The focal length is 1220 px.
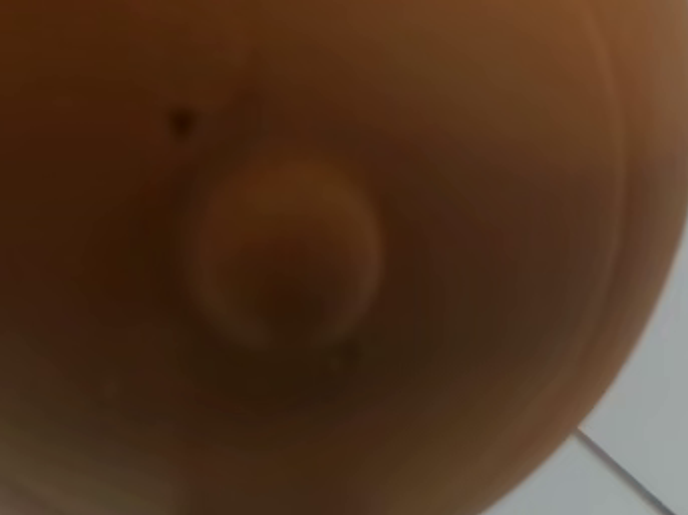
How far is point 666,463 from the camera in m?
0.47

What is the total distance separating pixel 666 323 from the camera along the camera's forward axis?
0.46m

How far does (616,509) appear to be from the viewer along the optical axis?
486mm

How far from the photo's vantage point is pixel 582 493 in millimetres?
493

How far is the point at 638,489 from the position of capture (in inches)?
18.87
